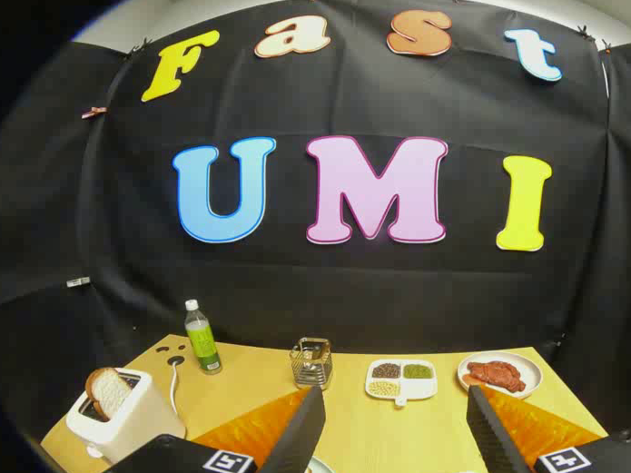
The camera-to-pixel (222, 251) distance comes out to eighty-seven centimetres.
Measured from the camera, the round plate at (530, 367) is fifty centimetres away.
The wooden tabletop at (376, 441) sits forty-one centimetres from the camera.
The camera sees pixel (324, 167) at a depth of seventy-eight centimetres.
